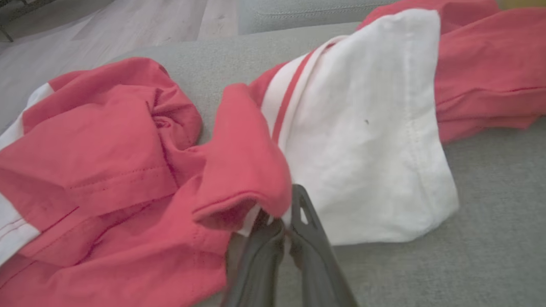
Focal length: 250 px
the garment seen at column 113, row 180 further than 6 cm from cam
yes
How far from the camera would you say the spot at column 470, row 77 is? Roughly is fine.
about 15 cm
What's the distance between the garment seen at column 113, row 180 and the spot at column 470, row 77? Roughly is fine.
about 23 cm
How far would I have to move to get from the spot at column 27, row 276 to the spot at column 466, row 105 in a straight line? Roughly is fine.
about 28 cm
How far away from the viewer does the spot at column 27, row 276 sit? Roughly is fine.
about 14 cm
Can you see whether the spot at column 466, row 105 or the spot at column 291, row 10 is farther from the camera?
the spot at column 291, row 10
